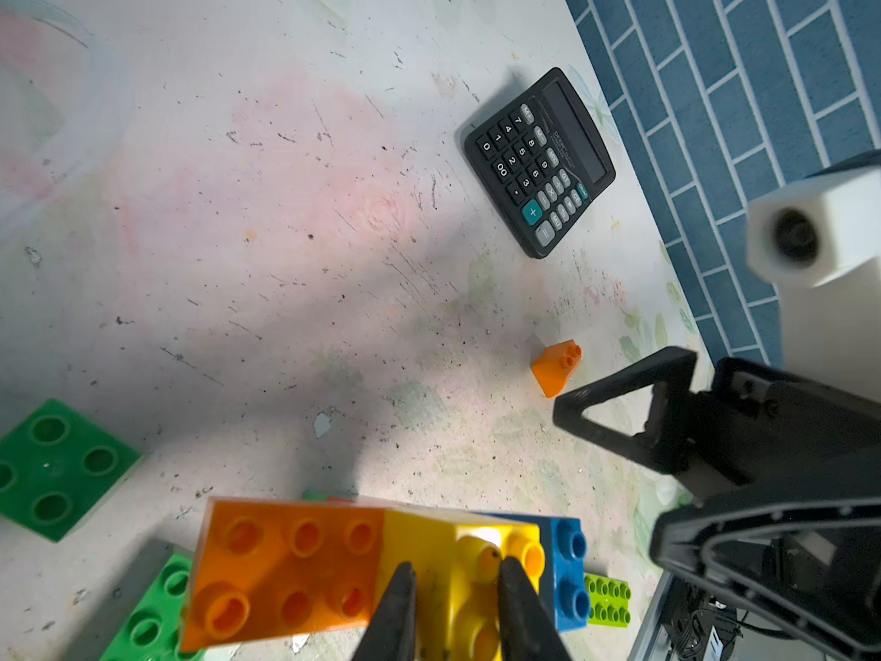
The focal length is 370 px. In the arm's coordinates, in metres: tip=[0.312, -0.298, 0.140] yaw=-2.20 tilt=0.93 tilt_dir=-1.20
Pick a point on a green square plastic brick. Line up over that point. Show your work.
Green square plastic brick: at (48, 471)
Spot straight below the gripper: (457, 564)
Offset right in the image: about -0.095 m
Offset up in the image: about 0.022 m
Image right, in the arm's axes = (cos(yaw), sin(yaw)) = (cos(-2.20), sin(-2.20)) = (-0.589, -0.808)
Image up, in the arm's axes = (-sin(yaw), cos(yaw)) = (0.808, -0.589)
Move = offset right * image right + offset up * image up = -0.095 * (-0.589, -0.808) + 0.022 * (0.808, -0.589) = (0.074, 0.064) m
New position = tip + move = (0.312, -0.298) + (0.074, 0.064) = (0.386, -0.234) m
Distance to move = sqrt(0.074^2 + 0.064^2) = 0.098 m
Lined up to begin with (within 0.02 m)? 0.098 >= 0.02, so no
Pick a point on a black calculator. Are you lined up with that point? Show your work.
Black calculator: at (537, 152)
Spot straight below the gripper: (457, 564)
Offset right in the image: about 0.166 m
Offset up in the image: about 0.284 m
Image right, in the arm's axes = (cos(yaw), sin(yaw)) = (cos(-2.20), sin(-2.20)) = (-0.589, -0.808)
Image up, in the arm's axes = (-sin(yaw), cos(yaw)) = (0.808, -0.589)
Move = offset right * image right + offset up * image up = 0.166 * (-0.589, -0.808) + 0.284 * (0.808, -0.589) = (0.132, -0.301) m
New position = tip + move = (0.312, -0.298) + (0.132, -0.301) = (0.444, -0.599) m
Distance to move = sqrt(0.132^2 + (-0.301)^2) = 0.329 m
Lined up (within 0.02 m)? 0.329 >= 0.02, so no
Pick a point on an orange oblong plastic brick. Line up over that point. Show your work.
Orange oblong plastic brick: at (555, 366)
Spot straight below the gripper: (457, 564)
Offset right in the image: about 0.178 m
Offset up in the image: about 0.096 m
Image right, in the arm's axes = (cos(yaw), sin(yaw)) = (cos(-2.20), sin(-2.20)) = (-0.589, -0.808)
Image up, in the arm's axes = (-sin(yaw), cos(yaw)) = (0.808, -0.589)
Move = offset right * image right + offset up * image up = 0.178 * (-0.589, -0.808) + 0.096 * (0.808, -0.589) = (-0.027, -0.200) m
New position = tip + move = (0.312, -0.298) + (-0.027, -0.200) = (0.285, -0.498) m
Distance to move = sqrt((-0.027)^2 + (-0.200)^2) = 0.202 m
Lined up to begin with (within 0.02 m)? 0.202 >= 0.02, so no
